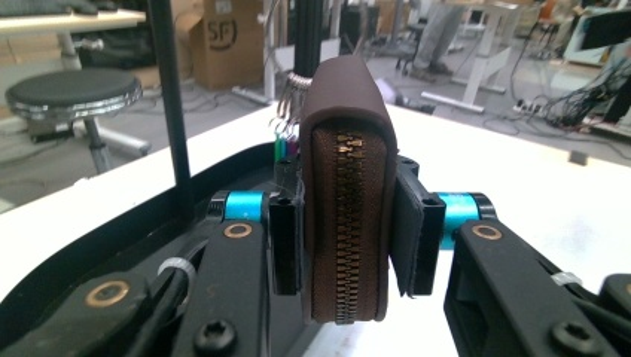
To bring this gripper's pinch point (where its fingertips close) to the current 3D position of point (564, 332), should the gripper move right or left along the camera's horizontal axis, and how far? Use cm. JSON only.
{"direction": "right", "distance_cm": 2.6}

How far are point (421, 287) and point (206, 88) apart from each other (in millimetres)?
2638

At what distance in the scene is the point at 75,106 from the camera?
2.695ft

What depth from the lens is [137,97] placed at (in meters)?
0.957

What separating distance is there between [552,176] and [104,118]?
7.190ft

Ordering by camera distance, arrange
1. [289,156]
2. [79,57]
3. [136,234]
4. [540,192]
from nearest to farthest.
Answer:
[136,234], [289,156], [540,192], [79,57]

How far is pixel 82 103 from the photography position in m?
0.832

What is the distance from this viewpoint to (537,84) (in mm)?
2989

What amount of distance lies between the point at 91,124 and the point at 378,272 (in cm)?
114.7

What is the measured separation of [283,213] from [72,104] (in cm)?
98.0

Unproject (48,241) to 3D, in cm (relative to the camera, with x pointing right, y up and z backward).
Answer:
(-20.8, -4.9, -24.9)

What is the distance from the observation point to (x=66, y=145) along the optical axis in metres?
1.695

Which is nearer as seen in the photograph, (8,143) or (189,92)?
(8,143)

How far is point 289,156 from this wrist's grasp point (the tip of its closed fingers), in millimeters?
172

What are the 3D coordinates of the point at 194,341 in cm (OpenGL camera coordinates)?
(-1.7, -2.3, -4.5)

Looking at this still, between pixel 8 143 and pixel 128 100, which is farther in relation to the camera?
pixel 8 143

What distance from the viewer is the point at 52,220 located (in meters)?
0.274

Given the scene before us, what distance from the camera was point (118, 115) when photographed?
77.70 inches

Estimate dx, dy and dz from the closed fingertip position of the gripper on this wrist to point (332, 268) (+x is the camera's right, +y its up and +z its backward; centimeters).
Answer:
(-0.5, -1.9, 2.0)

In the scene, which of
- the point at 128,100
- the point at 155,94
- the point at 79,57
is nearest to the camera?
the point at 128,100

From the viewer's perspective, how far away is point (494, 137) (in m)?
0.468

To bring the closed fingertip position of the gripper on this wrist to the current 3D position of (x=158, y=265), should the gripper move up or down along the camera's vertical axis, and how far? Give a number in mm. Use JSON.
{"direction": "down", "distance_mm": 55}

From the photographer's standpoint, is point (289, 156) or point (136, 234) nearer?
point (136, 234)

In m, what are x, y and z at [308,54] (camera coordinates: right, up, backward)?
(-0.027, 0.488, -1.267)

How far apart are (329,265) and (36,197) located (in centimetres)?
170.1

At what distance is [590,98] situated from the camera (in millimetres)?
2343

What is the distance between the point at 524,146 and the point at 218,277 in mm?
501
